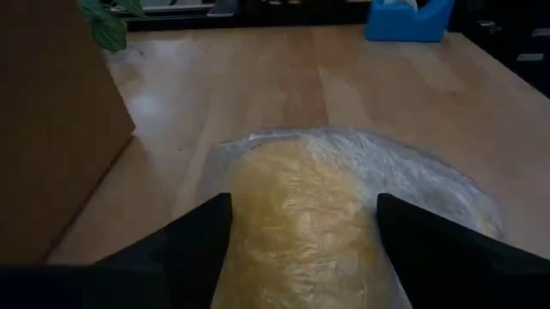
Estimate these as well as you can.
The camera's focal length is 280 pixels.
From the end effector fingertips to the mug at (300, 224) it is 1.1 centimetres.
